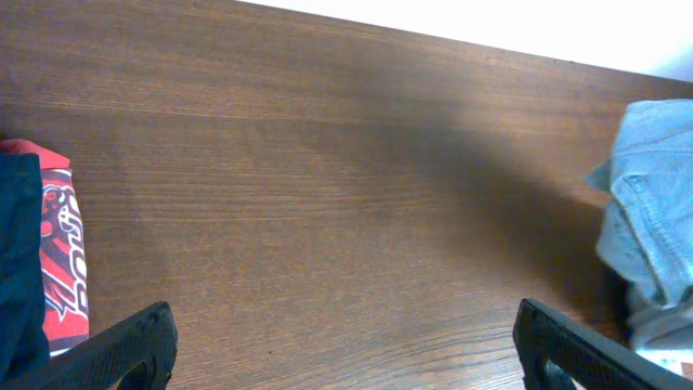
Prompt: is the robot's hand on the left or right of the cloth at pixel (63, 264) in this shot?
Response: right

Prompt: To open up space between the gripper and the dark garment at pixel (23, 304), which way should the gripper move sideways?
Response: right

